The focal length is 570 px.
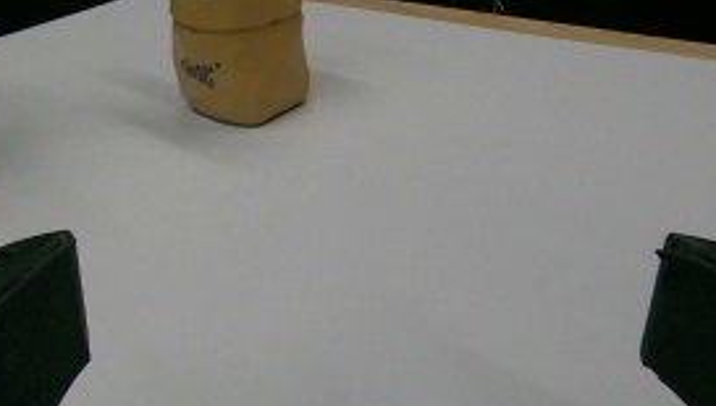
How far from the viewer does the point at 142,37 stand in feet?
1.604

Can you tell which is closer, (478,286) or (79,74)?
(478,286)

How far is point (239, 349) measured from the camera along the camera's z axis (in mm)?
192

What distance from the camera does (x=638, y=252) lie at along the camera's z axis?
0.229 meters

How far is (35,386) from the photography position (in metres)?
0.068

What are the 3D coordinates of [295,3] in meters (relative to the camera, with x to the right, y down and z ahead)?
(-0.035, -0.110, 0.318)

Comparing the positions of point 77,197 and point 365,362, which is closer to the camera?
point 365,362

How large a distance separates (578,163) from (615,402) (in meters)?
0.142

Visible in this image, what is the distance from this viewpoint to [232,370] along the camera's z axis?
0.185 metres

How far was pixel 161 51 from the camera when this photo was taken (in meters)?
0.458

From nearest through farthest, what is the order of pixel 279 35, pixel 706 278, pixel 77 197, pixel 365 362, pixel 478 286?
pixel 706 278, pixel 365 362, pixel 478 286, pixel 77 197, pixel 279 35

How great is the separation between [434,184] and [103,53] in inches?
12.87

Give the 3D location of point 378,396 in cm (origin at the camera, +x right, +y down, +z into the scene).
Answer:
(0.6, 6.0, 17.5)

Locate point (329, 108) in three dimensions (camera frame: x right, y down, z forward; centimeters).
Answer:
(-1.8, -5.7, 35.1)

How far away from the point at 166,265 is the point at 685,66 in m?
0.341

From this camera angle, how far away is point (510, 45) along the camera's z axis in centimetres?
42.7

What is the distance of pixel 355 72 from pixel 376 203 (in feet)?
0.533

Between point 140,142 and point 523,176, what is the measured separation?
0.211 meters

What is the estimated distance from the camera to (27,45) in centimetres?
48.6

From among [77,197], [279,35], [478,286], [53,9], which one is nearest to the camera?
[478,286]

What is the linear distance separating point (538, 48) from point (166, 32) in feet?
1.021

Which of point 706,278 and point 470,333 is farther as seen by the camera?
point 470,333

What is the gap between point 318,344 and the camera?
7.62 inches
